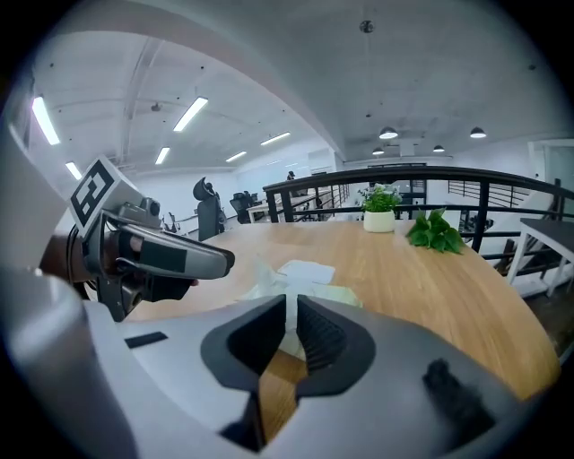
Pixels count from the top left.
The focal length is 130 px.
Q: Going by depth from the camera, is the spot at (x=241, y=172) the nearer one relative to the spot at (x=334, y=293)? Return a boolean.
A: False
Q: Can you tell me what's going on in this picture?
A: A gripper with dark jaws is held over a wooden table with greenery and some pale, crumpled-looking material on it, with a second gripper device at the left, in a bright office-like space with a black railing.
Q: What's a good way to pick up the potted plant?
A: Hold it by the sides of its pot and keep it upright, without squeezing the leaves.
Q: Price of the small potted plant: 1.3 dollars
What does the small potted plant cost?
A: 1.3 dollars
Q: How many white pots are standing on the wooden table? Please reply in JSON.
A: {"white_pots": 1}
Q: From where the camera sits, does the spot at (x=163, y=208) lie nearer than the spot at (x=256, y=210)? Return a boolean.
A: False
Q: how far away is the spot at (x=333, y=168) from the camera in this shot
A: Close to 4.75 m.
